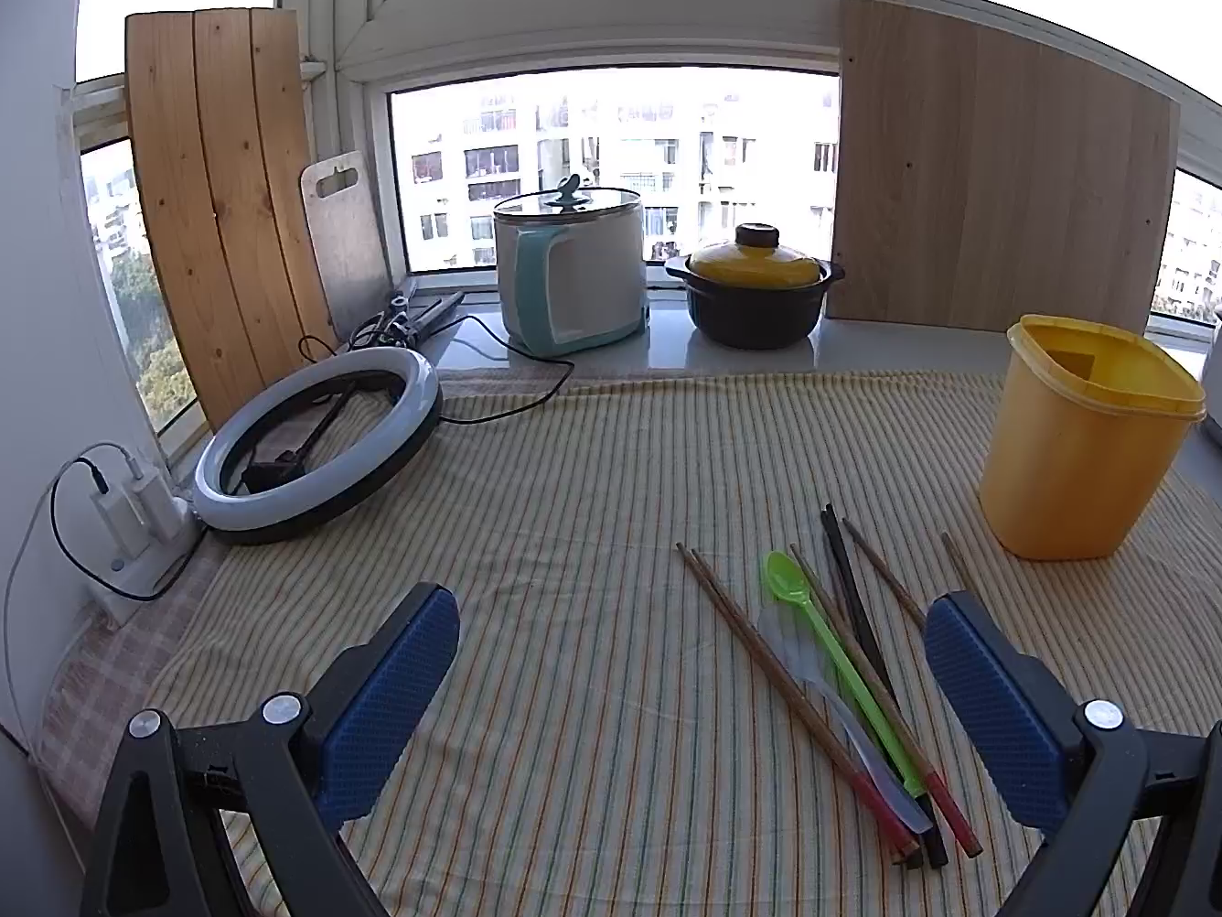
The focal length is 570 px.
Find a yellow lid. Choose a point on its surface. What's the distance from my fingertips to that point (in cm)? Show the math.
Where the fingertips would meet: at (684, 579), depth ~ 13.1 cm
Yellow lid: at (753, 260), depth ~ 57.4 cm
Ahead = object depth - fingertip depth = 57.4 - 13.1 = 44.3 cm
Right of the fingertips ~ 7.2 cm
Down from the fingertips ~ -21.6 cm
Straight-line distance = sqrt(ahead**2 + right**2 + down**2) = sqrt(44.3**2 + 7.2**2 + (-21.6)**2) = 49.8 cm
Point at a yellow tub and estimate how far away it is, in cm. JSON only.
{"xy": [1098, 409], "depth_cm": 25.3}
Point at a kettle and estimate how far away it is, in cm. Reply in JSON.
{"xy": [570, 248], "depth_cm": 51.7}
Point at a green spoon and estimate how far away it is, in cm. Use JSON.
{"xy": [787, 587], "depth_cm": 31.9}
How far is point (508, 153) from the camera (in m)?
0.684
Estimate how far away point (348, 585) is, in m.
0.307
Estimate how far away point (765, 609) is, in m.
0.312
